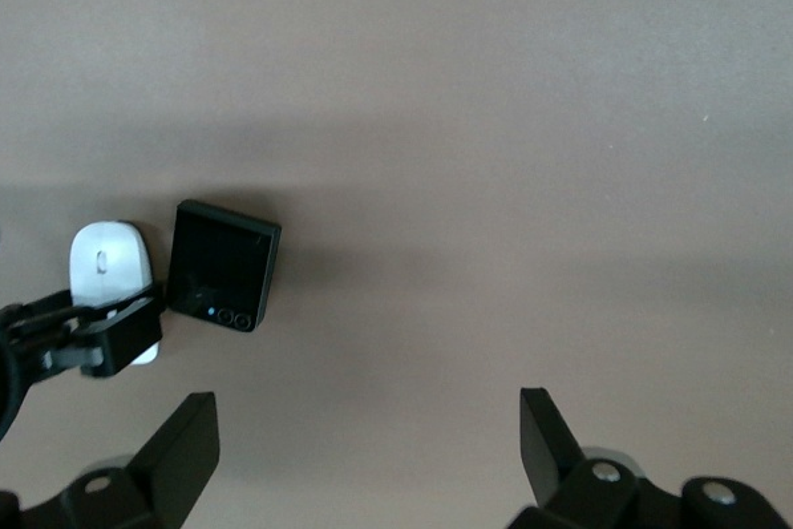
In which direction and by how much should the end effector translate sideways to align with the white mouse at 109,257?
(A) left: 195 millimeters
(B) right: 195 millimeters
-> A
Project the fingertip-to-white mouse at 109,257 vector onto the approach axis: how long is it?
(A) 128 millimeters
(B) 202 millimeters
(C) 504 millimeters
(D) 319 millimeters
-> B
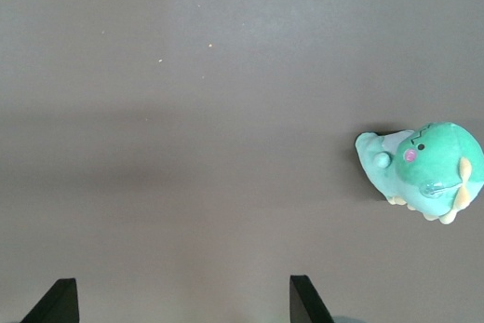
In which direction and by how much should the end effector translate sideways to align with the plush at 430,168?
(A) right: 292 millimeters
(B) left: 292 millimeters
-> A
Project the fingertip-to-plush at 430,168 vector onto the approach axis: how long is it?
(A) 1039 millimeters
(B) 1991 millimeters
(C) 283 millimeters
(D) 542 millimeters
-> C
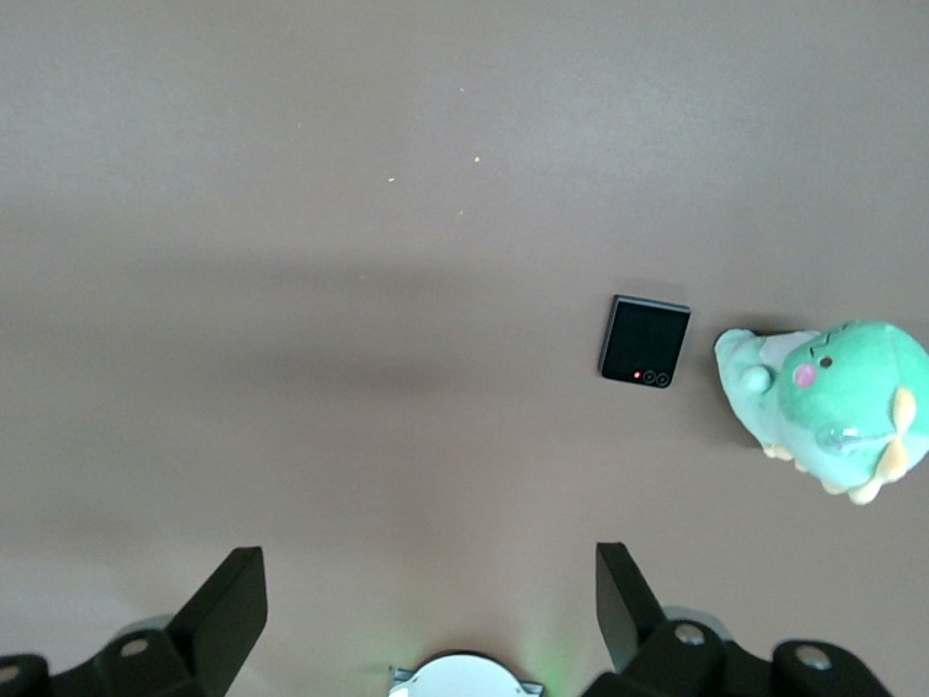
In which direction and by how much should the end effector translate sideways to align with the plush at 833,400?
(A) left: 268 millimeters
(B) right: 268 millimeters
-> B
Project the fingertip-to-plush at 833,400 vector onto the approach axis: how long is it?
(A) 160 millimeters
(B) 224 millimeters
-> B
